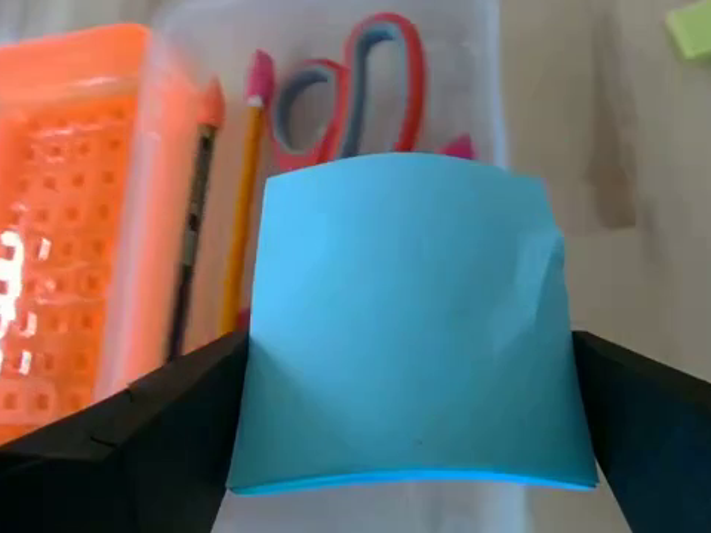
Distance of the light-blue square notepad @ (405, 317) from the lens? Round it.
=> 9cm.
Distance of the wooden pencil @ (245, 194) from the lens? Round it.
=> 20cm.
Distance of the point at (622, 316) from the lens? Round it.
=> 16cm.
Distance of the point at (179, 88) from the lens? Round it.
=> 21cm.
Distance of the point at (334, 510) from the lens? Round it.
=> 17cm.
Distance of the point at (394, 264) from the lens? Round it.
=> 9cm.
